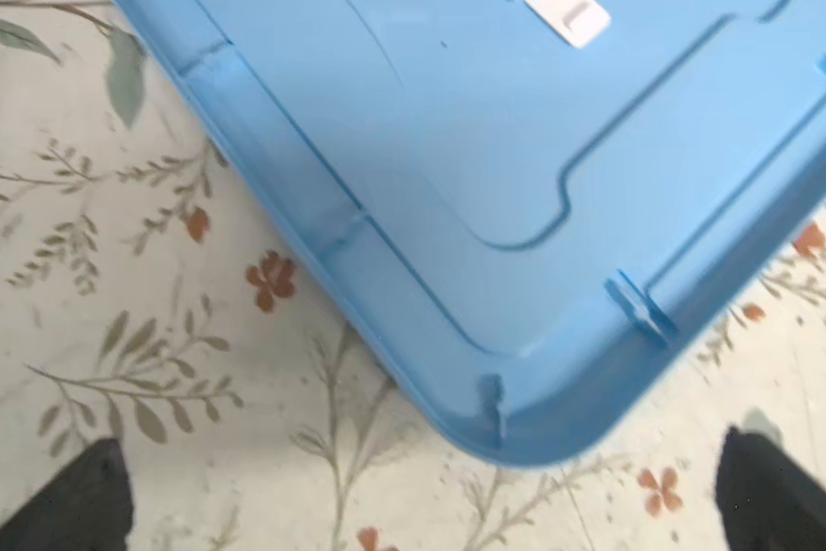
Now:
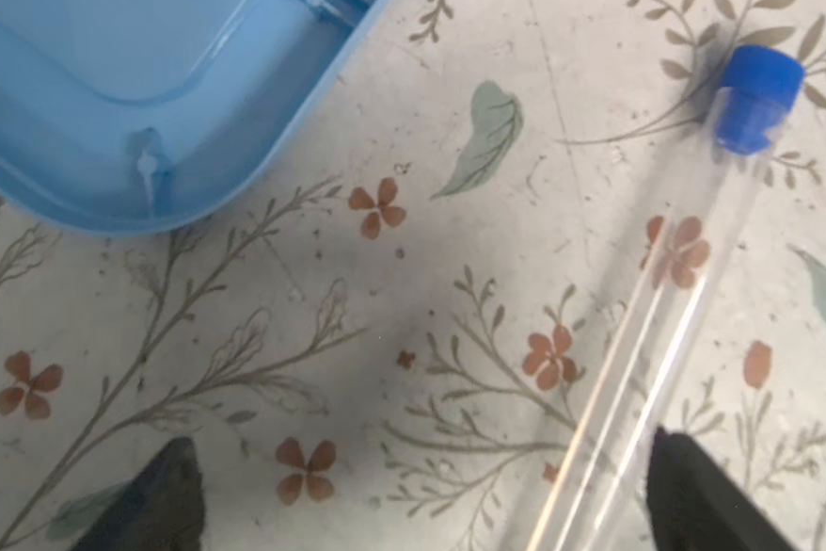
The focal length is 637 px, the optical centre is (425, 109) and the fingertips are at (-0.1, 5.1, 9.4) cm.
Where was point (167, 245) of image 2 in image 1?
[495, 473]
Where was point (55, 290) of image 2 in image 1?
[405, 484]
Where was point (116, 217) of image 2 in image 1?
[469, 439]
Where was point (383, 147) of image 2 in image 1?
[668, 440]
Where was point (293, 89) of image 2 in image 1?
[614, 377]
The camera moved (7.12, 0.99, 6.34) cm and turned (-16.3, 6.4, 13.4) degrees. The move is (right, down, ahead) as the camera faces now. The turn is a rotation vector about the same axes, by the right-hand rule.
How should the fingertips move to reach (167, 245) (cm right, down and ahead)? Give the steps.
Match in image 1: (495, 473)
Lens distortion: small
Corrected for the turn = (495, 473) rotated by (16.3, -6.4, -13.4) degrees = (473, 245)
Disparity in x = 473 − 167 = 306 px
Pixels from centre = 473 − 425 = 48 px
Depth = (focal length × move right − pixels from centre × move ahead) ÷ disparity = (637 × 7.12 − 48 × 6.34) ÷ 306 = (4535.44 − 304.32) ÷ 306 = 4231.12 ÷ 306 = 13.8 cm
Right of the camera ≈ -5.6 cm
Down from the camera ≈ 2.8 cm
From the fingertips = (right, down, depth) − fingertips = (-5.6, 2.8, 13.8) − (-0.1, 5.1, 9.4) = (-5.5, -2.3, 4.4) cm
Would the fingertips close on that exact spot? no
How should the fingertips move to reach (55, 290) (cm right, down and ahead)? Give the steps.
Match in image 1: (405, 484)
Lens distortion: small
Corrected for the turn = (405, 484) rotated by (16.3, -6.4, -13.4) degrees = (398, 275)
Disparity in x = 398 − 55 = 343 px
Pixels from centre = 398 − 425 = -27 px
Depth = (focal length × move right − pixels from centre × move ahead) ÷ disparity = (637 × 7.12 − (-27) × 6.34) ÷ 343 = (4535.44 − (-171.18)) ÷ 343 = 4706.62 ÷ 343 = 13.7 cm
Right of the camera ≈ -8.0 cm
Down from the camera ≈ 3.7 cm
From the fingertips = (right, down, depth) − fingertips = (-8.0, 3.7, 13.7) − (-0.1, 5.1, 9.4) = (-7.9, -1.4, 4.3) cm
Would the fingertips close on that exact spot? no
